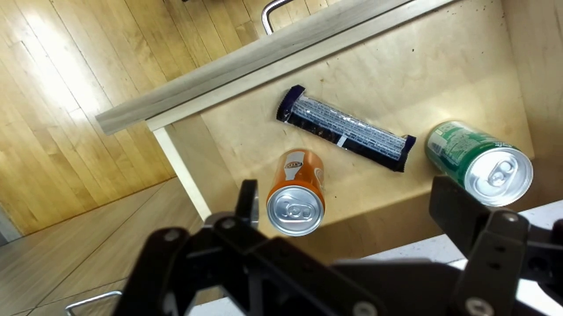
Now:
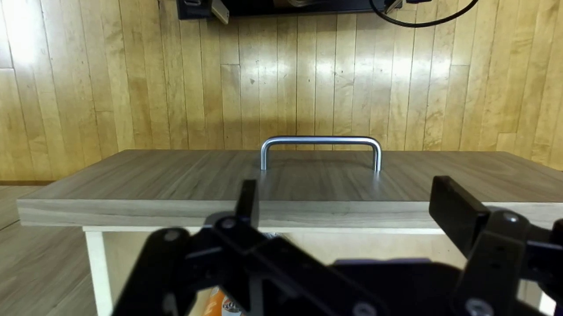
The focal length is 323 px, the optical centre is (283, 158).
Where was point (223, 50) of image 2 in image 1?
[232, 14]
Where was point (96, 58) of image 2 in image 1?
[134, 70]
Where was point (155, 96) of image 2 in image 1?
hidden
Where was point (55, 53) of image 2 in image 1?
[103, 81]
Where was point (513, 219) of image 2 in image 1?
on the gripper
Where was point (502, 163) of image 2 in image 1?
out of view
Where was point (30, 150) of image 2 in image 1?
[119, 169]
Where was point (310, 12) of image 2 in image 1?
out of view
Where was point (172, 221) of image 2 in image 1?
[210, 85]
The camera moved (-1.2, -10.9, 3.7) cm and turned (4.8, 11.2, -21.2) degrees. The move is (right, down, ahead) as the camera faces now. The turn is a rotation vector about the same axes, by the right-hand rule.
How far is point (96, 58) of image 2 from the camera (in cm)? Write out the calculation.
Match in image 1: (134, 70)
Lens distortion: small
With the camera's turn undone = (134, 70) rotated by (-4.8, -11.2, 21.2) degrees = (98, 27)
Parallax in y = 27 − 58 = -31 px
Pixels from centre = 27 − 158 = -131 px
Depth = (focal length × move down − pixels from centre × move ahead) ÷ parallax = (323 × (-10.9) − (-131) × 3.7) ÷ (-31) = (-3520.7 − (-484.7)) ÷ (-31) = -3036 ÷ (-31) = 97.9 cm
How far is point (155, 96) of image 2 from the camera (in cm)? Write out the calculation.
Match in image 1: hidden, so can't triangulate
Depth ≈ 101.4 cm
